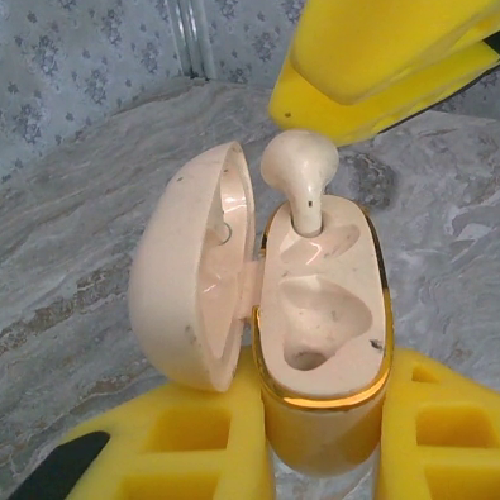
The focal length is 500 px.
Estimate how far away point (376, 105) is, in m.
0.107
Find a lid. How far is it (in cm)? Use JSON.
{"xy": [195, 247], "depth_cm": 7.0}
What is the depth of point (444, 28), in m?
0.071
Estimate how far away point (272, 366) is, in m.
0.073
